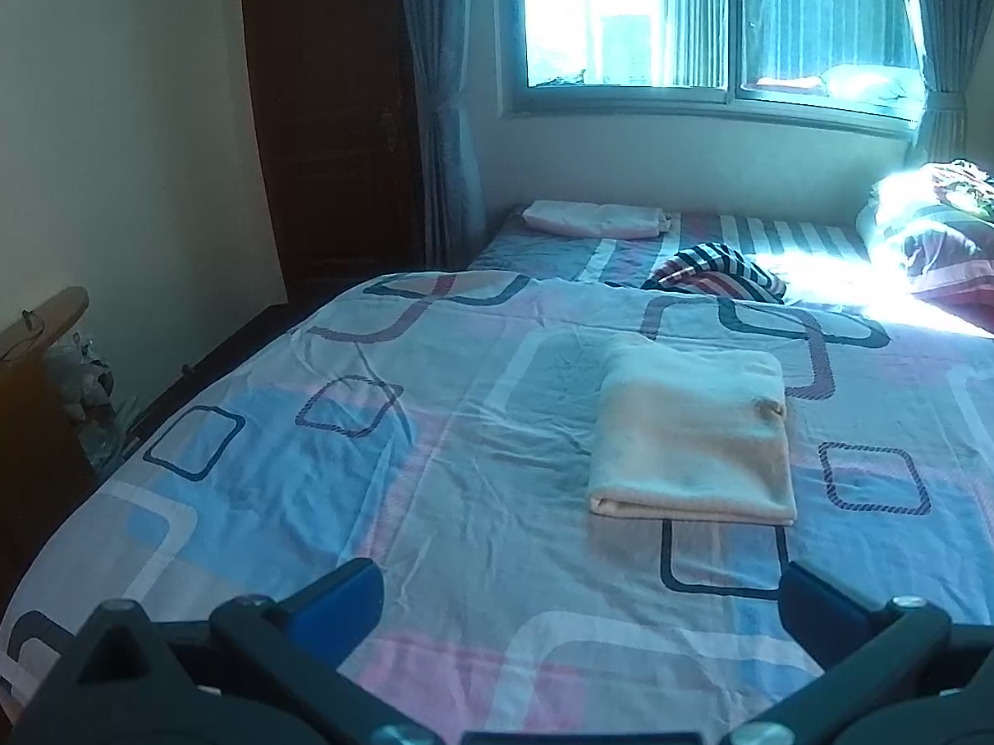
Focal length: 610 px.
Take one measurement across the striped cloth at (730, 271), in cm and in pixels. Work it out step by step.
True span: about 29.3 cm
Edges: (659, 263), (779, 277)
Apparent span = sqrt((779 - 659)^2 + (277 - 263)^2) = 121 px
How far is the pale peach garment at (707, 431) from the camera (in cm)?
59.4
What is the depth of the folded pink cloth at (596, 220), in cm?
215.3
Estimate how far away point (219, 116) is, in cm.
214.0
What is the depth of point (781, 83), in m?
2.071
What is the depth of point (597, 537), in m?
0.510
